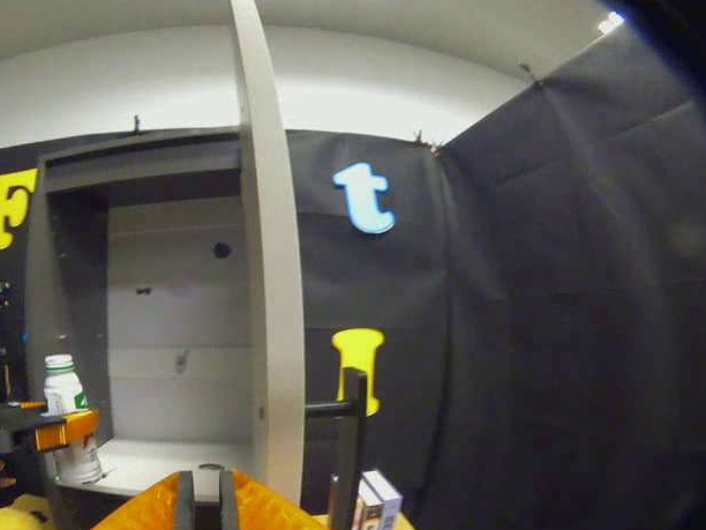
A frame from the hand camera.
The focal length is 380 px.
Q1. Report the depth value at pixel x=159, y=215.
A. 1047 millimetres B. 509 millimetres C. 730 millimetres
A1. C.

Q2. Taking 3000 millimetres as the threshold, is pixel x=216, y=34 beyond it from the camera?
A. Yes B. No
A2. B.

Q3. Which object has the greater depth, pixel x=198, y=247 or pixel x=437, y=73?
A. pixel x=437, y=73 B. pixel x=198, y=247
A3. A.

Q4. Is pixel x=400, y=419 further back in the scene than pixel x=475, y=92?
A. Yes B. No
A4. B.

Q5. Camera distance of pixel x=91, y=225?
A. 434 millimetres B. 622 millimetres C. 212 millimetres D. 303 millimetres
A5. B.

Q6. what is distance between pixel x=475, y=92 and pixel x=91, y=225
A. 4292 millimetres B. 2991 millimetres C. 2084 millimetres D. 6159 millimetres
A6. C.

